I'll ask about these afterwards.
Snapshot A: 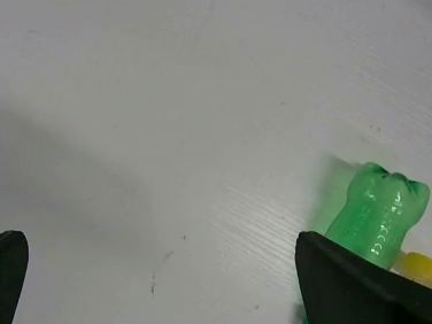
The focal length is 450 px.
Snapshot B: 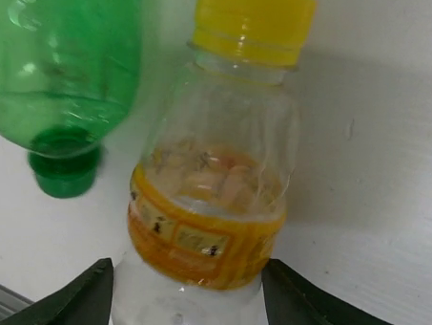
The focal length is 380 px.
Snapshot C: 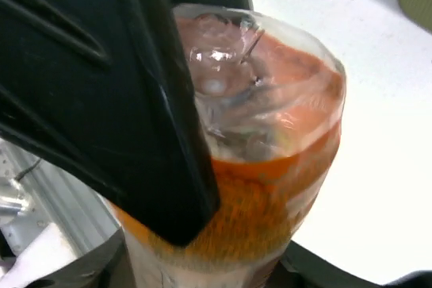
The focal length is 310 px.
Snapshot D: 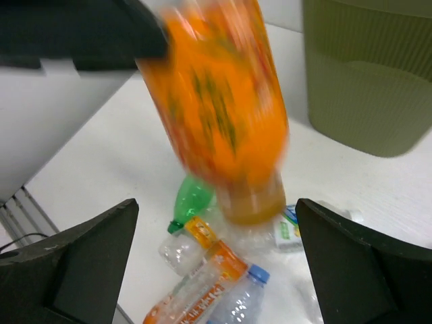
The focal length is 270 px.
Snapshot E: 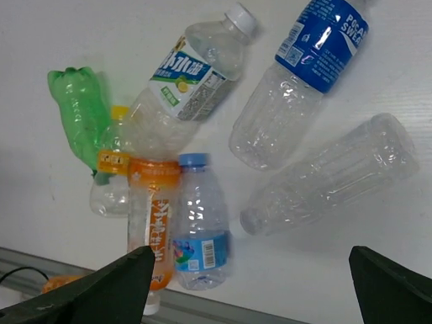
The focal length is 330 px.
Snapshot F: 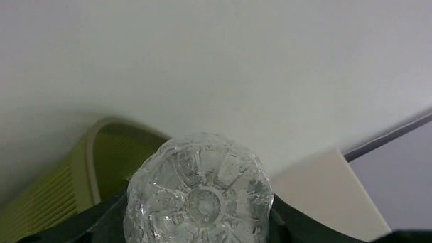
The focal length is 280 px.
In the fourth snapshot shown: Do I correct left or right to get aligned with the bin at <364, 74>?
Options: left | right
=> right
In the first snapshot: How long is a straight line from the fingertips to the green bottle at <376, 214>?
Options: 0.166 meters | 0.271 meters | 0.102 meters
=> 0.271 meters
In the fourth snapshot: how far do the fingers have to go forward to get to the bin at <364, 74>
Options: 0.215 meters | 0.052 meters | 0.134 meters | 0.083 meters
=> 0.215 meters
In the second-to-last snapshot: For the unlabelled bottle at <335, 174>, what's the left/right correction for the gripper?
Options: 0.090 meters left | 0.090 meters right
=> 0.090 meters right
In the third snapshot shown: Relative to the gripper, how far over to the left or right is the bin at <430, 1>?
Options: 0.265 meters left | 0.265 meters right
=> 0.265 meters right
